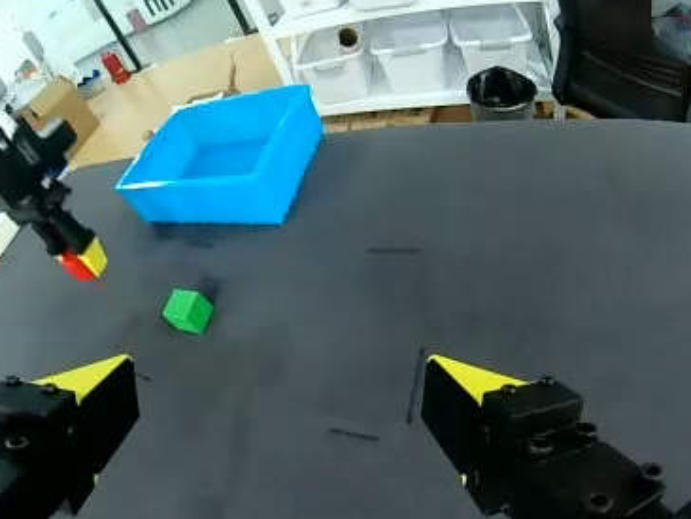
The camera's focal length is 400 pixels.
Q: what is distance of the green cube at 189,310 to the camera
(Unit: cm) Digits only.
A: 33.6
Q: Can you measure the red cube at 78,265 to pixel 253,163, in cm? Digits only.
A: 25.6
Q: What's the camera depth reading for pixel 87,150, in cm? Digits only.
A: 251.4
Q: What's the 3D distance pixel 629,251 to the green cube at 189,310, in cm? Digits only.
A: 38.2
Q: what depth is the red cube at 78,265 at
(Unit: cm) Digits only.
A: 33.0
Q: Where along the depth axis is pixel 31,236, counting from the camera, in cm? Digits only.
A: 58.9
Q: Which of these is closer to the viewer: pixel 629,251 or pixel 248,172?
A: pixel 629,251
